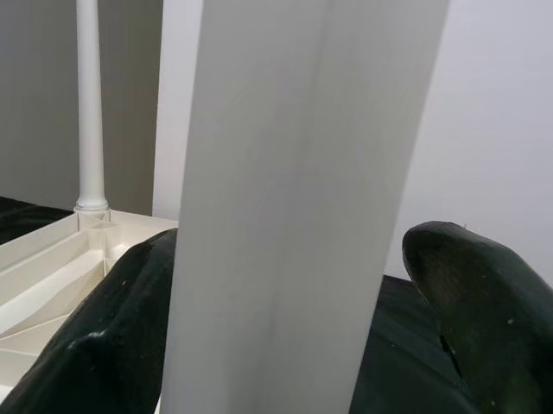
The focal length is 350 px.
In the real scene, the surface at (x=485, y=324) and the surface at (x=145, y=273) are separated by 2.6 inches, point to point.
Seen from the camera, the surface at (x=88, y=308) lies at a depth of 2.4 inches.
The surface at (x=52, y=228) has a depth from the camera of 21.2 inches.
